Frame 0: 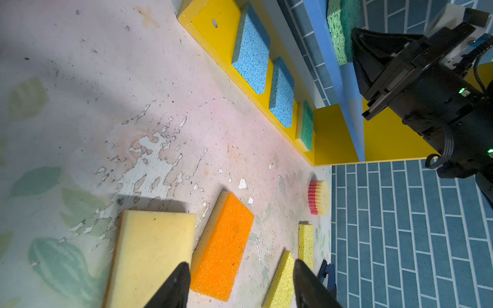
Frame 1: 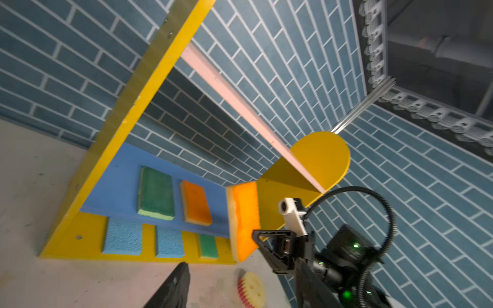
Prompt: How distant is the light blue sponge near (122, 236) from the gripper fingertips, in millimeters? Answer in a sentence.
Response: The light blue sponge near (122, 236) sits 418 millimeters from the gripper's fingertips.

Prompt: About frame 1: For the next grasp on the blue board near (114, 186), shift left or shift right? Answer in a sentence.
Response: To grasp the blue board near (114, 186), the jaws have to slide left.

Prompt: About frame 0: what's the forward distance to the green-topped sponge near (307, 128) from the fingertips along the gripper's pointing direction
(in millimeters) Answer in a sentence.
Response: The approach depth from the fingertips to the green-topped sponge near (307, 128) is about 396 millimeters.

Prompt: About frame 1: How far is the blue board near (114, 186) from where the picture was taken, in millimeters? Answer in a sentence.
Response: From the lens, the blue board near (114, 186) is about 326 millimeters away.

